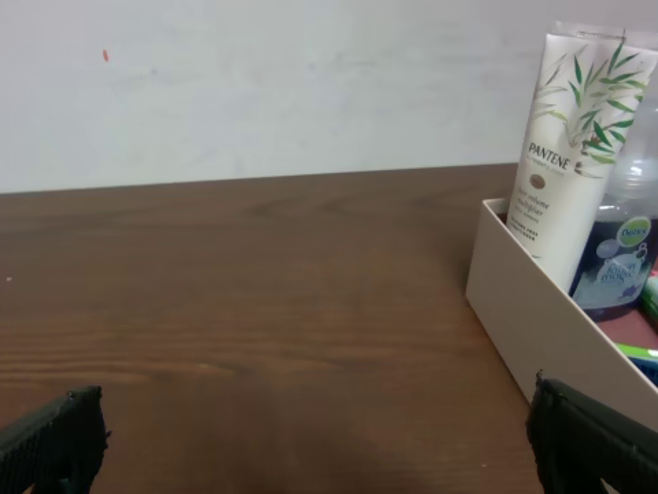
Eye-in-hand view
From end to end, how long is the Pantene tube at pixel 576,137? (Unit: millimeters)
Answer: Roughly 130 mm at its longest.
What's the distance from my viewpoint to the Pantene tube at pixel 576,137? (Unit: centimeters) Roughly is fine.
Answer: The camera is 25 cm from the Pantene tube at pixel 576,137.
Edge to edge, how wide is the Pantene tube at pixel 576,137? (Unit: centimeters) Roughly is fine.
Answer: The Pantene tube at pixel 576,137: about 5 cm.
